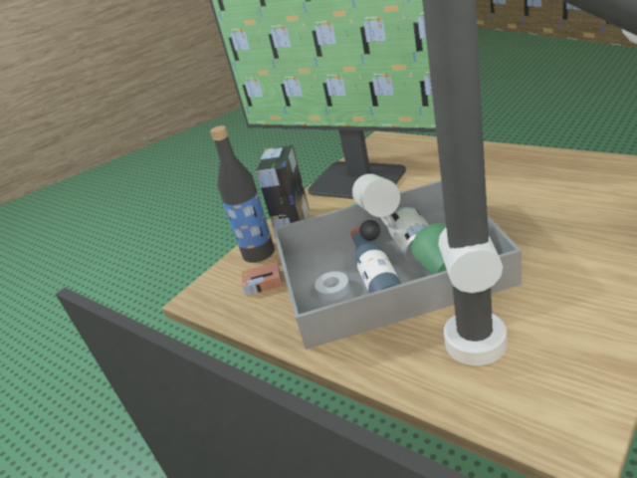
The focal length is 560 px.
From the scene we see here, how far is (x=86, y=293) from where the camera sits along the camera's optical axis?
2416mm

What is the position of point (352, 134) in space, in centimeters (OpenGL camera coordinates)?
(8.4, 25.4, -135.8)

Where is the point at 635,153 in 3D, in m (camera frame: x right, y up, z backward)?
(1.376, 0.369, -2.417)

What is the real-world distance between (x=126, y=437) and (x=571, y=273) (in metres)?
1.370

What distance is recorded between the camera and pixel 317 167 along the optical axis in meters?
2.954

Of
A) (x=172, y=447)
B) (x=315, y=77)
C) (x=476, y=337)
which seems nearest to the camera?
(x=476, y=337)

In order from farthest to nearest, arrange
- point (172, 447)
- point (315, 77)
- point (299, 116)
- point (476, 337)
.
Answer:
point (299, 116)
point (315, 77)
point (172, 447)
point (476, 337)

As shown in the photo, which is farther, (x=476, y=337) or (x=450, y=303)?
(x=450, y=303)

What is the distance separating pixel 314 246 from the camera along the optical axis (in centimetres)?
121.4

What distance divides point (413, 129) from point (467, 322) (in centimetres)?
56.0

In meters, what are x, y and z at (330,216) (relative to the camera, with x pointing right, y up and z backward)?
(0.026, 0.048, -1.183)

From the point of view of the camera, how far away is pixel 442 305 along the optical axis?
977 millimetres

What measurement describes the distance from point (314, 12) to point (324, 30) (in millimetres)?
44

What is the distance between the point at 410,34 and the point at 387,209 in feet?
1.221

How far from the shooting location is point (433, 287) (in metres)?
0.951

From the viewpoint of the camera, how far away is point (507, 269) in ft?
3.160

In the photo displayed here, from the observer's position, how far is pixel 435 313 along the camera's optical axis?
97.5cm

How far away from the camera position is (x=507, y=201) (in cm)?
121.2

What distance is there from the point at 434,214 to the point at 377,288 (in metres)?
0.325

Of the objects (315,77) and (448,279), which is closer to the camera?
(448,279)

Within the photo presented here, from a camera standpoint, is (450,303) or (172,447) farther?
(172,447)

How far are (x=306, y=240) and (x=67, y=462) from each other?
109.1 centimetres

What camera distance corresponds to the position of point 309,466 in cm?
72.1
